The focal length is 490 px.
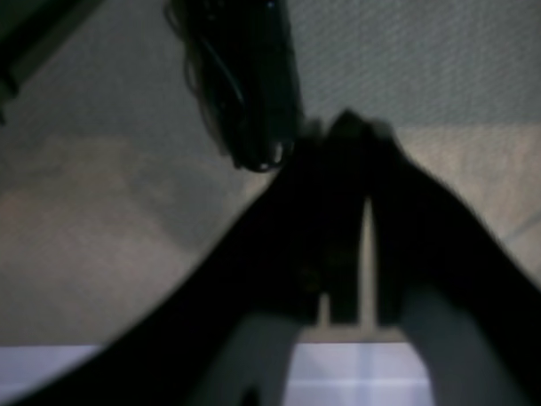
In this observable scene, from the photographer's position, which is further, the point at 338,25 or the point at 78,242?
the point at 78,242

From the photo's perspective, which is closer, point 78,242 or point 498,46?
point 498,46

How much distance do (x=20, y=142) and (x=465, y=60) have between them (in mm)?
487

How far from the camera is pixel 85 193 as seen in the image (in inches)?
24.79

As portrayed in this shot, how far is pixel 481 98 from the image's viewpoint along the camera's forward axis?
49.6 centimetres

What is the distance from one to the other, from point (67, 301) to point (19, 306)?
7.2 cm

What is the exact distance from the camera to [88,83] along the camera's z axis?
530 mm

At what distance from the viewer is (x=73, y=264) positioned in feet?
2.36

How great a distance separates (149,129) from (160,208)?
117mm

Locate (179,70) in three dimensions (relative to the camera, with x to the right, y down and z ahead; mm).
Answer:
(-87, -133, 510)

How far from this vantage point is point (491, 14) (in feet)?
1.43

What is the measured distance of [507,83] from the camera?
482mm

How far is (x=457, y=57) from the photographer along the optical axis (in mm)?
470

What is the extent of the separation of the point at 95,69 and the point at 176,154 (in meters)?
0.12

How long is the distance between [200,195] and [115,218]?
114 mm

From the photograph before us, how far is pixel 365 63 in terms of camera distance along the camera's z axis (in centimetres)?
48.6

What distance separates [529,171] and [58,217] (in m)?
0.58

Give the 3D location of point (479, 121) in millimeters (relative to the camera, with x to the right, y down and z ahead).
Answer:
(234, -92, 514)

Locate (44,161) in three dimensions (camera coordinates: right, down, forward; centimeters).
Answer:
(-24.7, -4.8, 60.3)

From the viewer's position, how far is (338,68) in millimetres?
492
